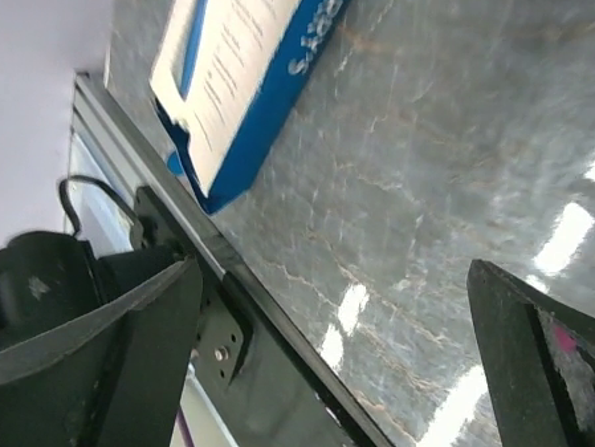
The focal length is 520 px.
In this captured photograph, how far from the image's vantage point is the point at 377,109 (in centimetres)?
26.0

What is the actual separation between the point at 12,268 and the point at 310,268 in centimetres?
19.4

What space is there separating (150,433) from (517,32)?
0.613 feet

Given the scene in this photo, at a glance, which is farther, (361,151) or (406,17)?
(361,151)

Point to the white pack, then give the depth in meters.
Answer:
[257, 15], 0.277 meters

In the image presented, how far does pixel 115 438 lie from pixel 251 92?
0.222 metres

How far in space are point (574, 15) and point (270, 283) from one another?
24.6 centimetres

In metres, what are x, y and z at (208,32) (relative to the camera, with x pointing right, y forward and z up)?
(-0.054, 0.317, 0.117)

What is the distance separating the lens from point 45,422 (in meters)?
0.077

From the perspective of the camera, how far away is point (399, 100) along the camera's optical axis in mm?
247

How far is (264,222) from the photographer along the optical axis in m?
0.354

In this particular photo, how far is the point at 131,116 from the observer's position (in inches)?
20.05

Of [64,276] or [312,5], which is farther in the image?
[64,276]

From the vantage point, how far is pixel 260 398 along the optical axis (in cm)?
38.5

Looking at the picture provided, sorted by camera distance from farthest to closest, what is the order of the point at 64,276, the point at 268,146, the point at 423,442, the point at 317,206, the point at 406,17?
the point at 64,276 > the point at 268,146 > the point at 317,206 > the point at 423,442 > the point at 406,17

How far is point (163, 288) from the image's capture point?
0.411 feet

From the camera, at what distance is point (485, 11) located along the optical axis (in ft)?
0.671

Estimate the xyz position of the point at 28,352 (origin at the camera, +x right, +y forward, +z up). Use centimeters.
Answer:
(-4.5, 9.1, -2.1)
